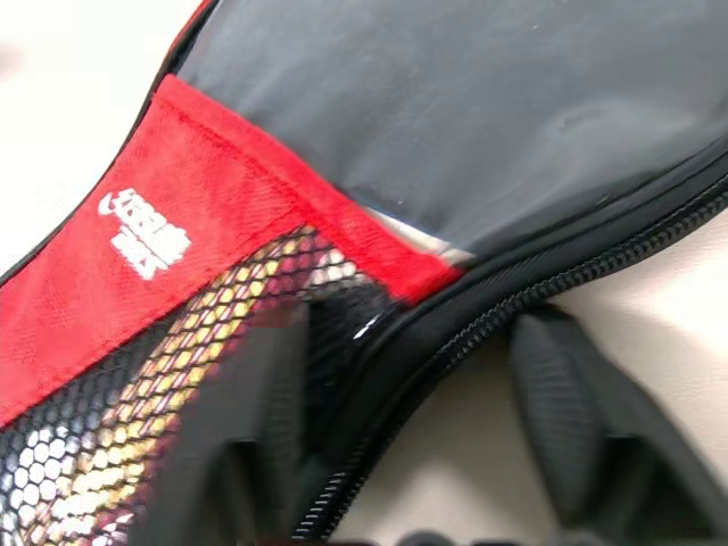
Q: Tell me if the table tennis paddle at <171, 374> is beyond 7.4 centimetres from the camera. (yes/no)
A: Yes.
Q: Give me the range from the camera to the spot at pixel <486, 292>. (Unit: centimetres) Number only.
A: 8.1
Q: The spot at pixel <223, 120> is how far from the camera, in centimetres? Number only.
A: 12.8
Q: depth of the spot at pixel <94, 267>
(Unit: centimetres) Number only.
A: 11.5
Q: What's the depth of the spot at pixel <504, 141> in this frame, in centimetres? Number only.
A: 9.5
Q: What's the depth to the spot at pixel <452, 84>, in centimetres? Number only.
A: 10.8
